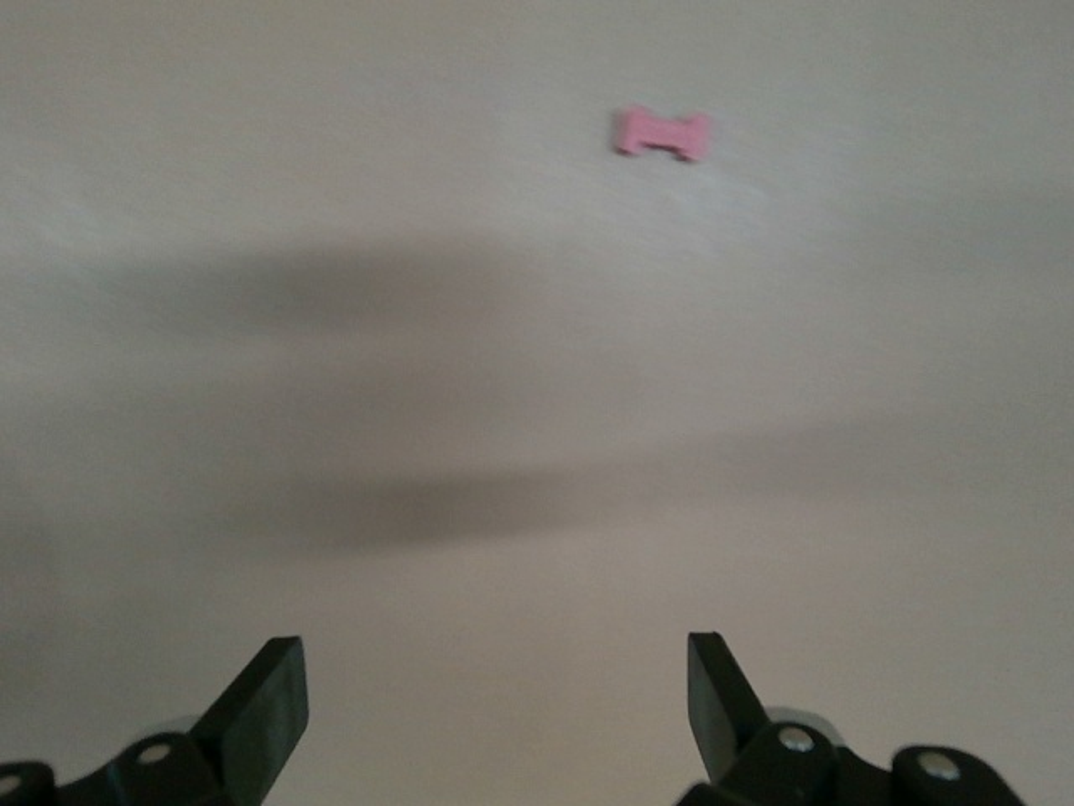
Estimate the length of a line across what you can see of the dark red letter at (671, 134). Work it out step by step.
Physical span ≈ 3.8 cm
Edge pixels: (614, 128), (709, 139)
Span in the image = √((709 - 614)² + (139 - 128)²) = 96 px
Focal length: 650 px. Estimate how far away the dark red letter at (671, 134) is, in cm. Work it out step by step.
Depth = focal length × physical span / span in the image = 650 × 3.8 / 96 = 25.7 cm
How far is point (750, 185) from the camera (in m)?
0.258
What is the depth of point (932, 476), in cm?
29.3
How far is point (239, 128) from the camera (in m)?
0.245
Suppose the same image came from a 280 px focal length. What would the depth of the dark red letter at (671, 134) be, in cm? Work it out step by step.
Depth = focal length × physical span / span in the image = 280 × 3.8 / 96 = 11.1 cm
